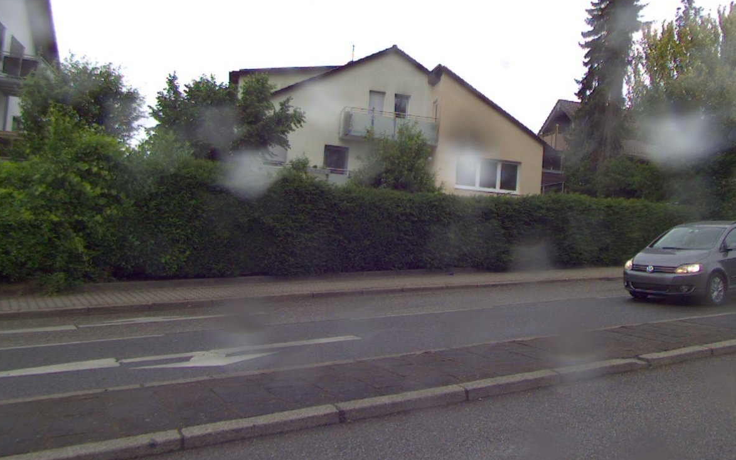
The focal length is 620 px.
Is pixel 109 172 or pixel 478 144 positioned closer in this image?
pixel 109 172

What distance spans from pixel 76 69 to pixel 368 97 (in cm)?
1582

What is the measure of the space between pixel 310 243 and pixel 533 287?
17.8 feet

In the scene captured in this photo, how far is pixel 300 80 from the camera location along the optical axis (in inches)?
1128

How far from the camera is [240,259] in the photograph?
14515 millimetres

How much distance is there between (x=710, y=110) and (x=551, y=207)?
10.8 metres

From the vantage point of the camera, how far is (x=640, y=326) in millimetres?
7963

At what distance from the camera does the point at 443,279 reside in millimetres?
15190

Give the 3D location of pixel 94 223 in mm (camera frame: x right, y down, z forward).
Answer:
(-5581, -141, 12614)

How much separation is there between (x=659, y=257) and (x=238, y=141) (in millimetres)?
15775

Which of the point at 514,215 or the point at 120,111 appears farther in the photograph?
the point at 514,215

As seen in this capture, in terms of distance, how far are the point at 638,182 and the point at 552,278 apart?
43.1 ft

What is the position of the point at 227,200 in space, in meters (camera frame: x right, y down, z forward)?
(-3.23, -0.65, 14.15)

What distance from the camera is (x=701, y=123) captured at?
2465 cm

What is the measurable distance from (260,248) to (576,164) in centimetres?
2164

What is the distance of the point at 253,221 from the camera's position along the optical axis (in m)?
14.5

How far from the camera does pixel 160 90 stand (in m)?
25.0

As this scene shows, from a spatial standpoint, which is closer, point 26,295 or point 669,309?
point 669,309

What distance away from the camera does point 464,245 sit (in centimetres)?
1789

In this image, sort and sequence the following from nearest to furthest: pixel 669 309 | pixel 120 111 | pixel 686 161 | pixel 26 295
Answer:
pixel 669 309 < pixel 26 295 < pixel 120 111 < pixel 686 161

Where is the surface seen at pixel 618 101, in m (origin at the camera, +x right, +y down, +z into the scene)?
(12.46, -6.16, 30.61)

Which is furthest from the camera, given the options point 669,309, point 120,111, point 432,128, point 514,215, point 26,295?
point 432,128

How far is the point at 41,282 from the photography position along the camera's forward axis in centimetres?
1226
